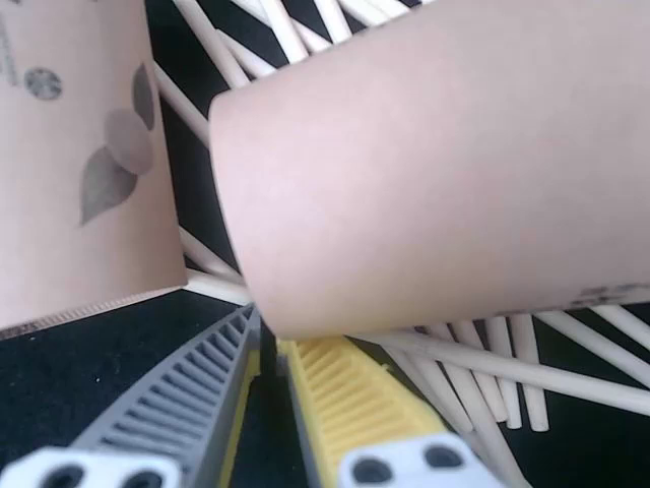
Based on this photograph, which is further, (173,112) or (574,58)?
(173,112)

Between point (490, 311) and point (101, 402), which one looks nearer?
point (490, 311)

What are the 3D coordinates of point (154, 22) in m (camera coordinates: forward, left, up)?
(0.151, 0.052, 0.070)

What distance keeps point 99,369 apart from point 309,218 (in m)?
0.100

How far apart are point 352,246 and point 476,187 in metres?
0.022

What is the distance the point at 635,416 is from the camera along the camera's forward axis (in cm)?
13.8

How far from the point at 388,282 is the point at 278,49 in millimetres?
98

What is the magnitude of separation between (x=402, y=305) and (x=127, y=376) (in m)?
0.097

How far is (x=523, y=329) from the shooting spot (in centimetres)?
13.7

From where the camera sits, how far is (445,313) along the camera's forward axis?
89mm

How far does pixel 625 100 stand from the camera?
6.4cm

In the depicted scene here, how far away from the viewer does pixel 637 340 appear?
0.137 metres

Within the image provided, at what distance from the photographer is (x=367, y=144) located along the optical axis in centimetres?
7.7

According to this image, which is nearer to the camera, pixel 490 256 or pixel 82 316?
pixel 490 256

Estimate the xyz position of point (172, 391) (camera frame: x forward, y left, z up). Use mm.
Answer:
(90, 27, -30)

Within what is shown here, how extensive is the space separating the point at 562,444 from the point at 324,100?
4.99 inches

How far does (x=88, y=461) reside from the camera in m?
0.071

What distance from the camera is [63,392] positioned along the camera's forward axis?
14.3 centimetres

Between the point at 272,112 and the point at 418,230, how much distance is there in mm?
34

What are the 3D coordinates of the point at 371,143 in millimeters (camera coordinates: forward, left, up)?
(76, -10, 16)

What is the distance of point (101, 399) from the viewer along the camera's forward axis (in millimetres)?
142
